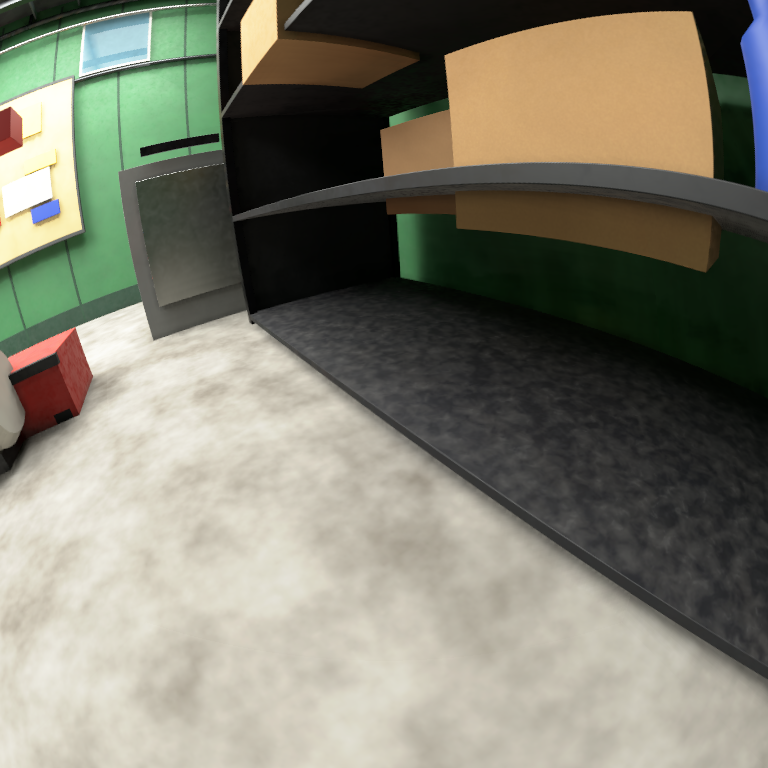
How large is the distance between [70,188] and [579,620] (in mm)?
4694

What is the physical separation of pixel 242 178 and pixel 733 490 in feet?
7.659

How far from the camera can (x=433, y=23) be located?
0.663 m

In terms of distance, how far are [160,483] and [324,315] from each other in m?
1.154

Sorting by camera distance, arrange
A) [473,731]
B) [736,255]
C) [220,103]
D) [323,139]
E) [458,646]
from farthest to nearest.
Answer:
[323,139], [220,103], [736,255], [458,646], [473,731]

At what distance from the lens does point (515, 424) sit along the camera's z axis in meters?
0.827

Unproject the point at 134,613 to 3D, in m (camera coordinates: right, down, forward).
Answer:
(-0.481, 0.442, 0.455)

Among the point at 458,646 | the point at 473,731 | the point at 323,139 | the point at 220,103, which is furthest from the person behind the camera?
the point at 323,139

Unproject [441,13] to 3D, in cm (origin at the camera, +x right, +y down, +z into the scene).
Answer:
(16.5, -106.6, 59.9)

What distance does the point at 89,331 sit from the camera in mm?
2514

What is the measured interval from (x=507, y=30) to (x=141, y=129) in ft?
12.896

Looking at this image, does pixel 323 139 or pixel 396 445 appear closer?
pixel 396 445

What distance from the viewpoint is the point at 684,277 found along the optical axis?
1.046 meters

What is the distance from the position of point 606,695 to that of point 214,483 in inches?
36.55

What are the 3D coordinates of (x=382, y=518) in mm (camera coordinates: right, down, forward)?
(-3, 275, 685)

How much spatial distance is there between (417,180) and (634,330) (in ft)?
4.499

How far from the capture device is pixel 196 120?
2811 millimetres

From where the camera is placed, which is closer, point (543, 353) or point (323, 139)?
point (543, 353)

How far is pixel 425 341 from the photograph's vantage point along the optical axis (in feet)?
4.349

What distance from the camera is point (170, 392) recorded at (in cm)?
125.1

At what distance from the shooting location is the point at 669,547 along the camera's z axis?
44.2cm

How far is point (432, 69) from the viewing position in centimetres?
105.4

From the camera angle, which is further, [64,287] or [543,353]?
[64,287]
